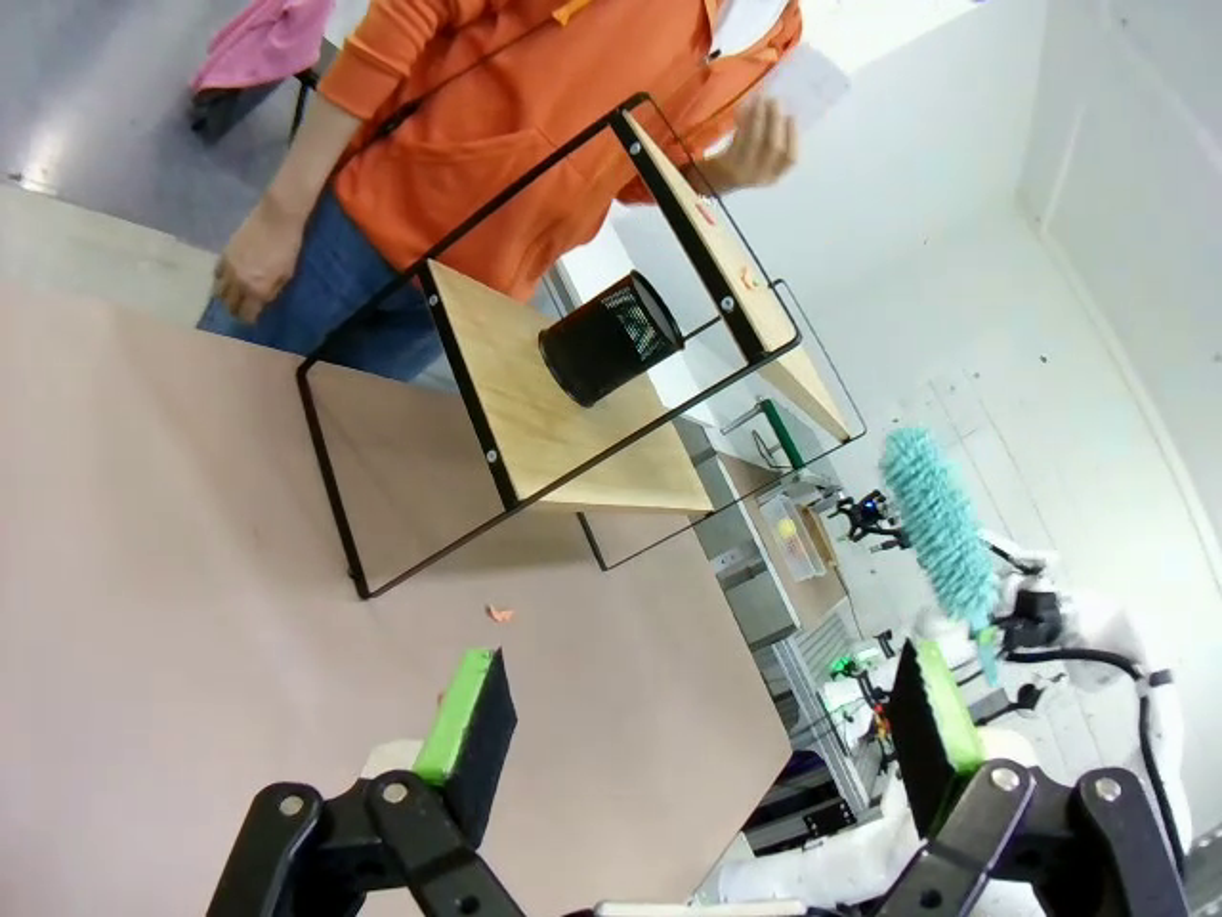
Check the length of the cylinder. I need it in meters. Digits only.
0.112
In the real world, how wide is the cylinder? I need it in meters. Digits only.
0.073
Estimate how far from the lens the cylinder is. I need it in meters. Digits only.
0.559
